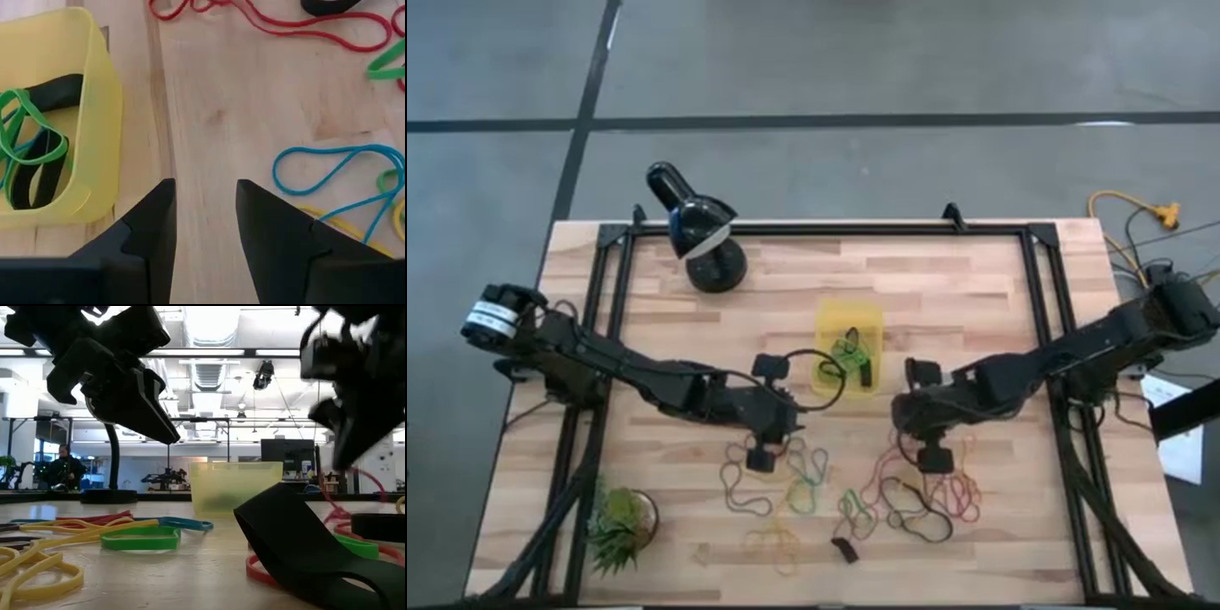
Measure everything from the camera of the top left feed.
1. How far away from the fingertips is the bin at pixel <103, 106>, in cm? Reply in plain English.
The bin at pixel <103, 106> is located 10.5 centimeters from the end effector's fingertips.
